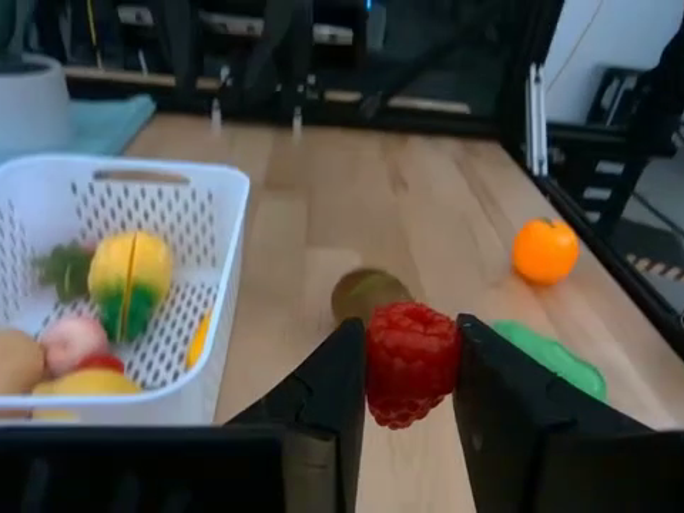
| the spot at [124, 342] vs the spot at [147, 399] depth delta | 12.6 centimetres |
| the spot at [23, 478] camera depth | 3.8 centimetres |
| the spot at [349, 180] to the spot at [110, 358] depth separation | 26.4 centimetres |
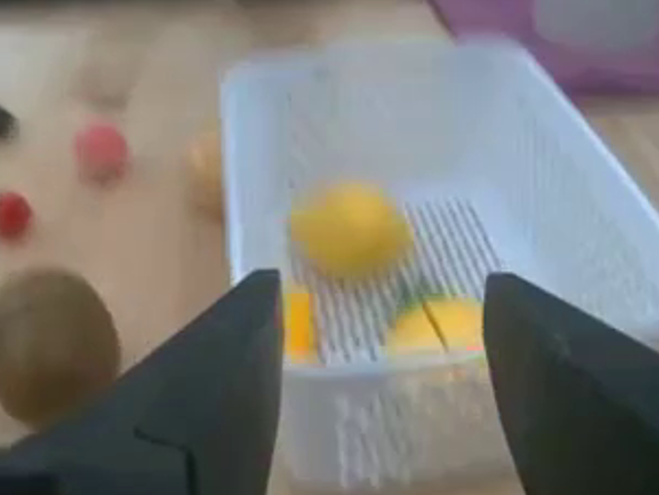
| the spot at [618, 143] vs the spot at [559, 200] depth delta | 11.7 centimetres |
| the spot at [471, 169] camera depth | 39.8 centimetres |
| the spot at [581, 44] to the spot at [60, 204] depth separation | 11.2 centimetres |
